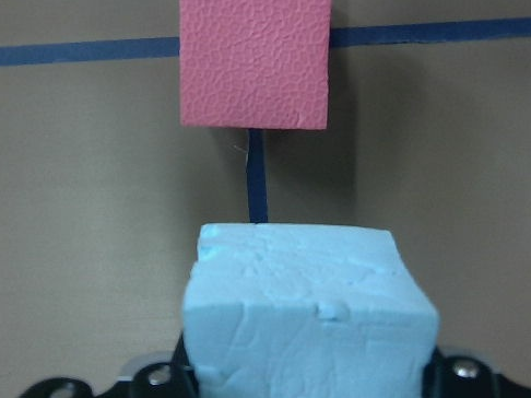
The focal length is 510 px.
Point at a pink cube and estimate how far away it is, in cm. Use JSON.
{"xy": [255, 51], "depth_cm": 19.8}
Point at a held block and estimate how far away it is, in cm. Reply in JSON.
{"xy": [309, 314], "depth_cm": 11.9}
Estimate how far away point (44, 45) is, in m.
0.259
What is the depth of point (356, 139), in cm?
26.4
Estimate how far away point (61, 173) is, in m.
0.269
